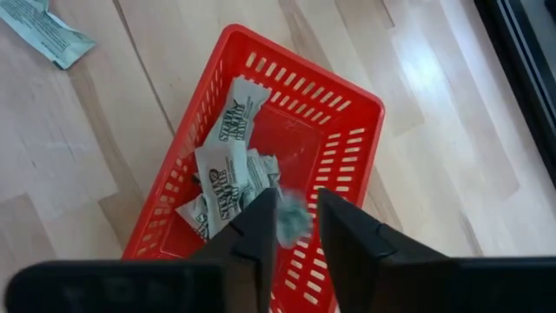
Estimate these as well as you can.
In the photo, the red basket near (x=353, y=103) is found to the right of the gripper.
Ignoring sideways offset, the red basket near (x=353, y=103) is ahead of the fingertips along the gripper's pointing direction by 9.0 centimetres.
